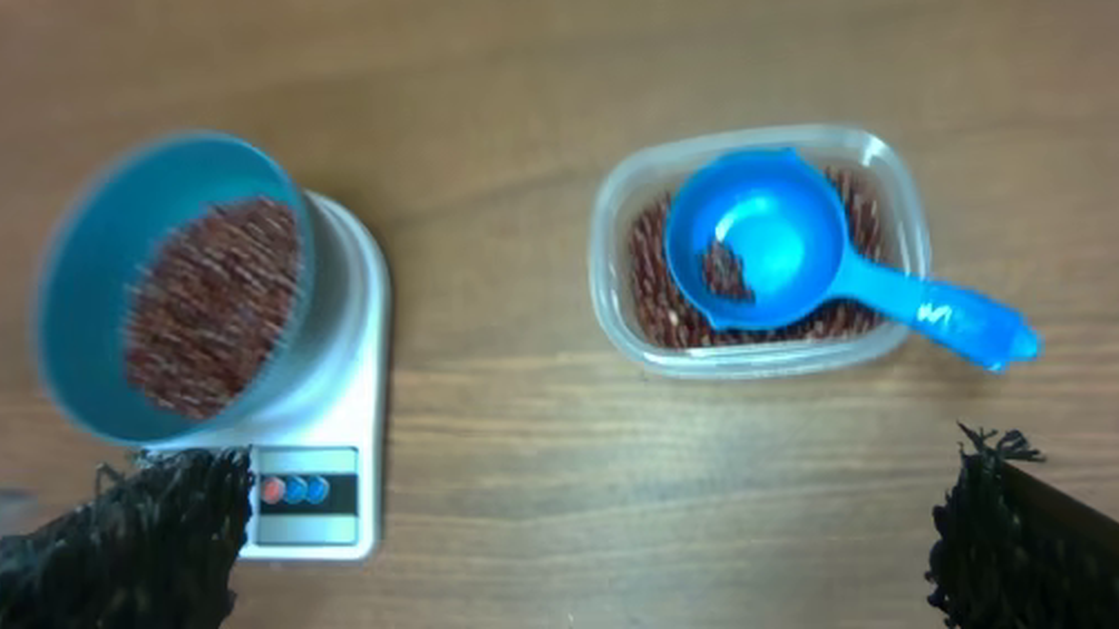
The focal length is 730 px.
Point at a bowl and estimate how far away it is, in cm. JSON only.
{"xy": [199, 170], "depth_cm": 42.3}
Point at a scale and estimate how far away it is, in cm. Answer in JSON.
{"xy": [313, 436], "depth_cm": 42.4}
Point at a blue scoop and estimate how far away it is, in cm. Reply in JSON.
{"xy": [759, 204], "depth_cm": 39.3}
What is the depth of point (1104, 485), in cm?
35.5
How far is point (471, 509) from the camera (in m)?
0.415
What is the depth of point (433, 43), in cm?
51.0
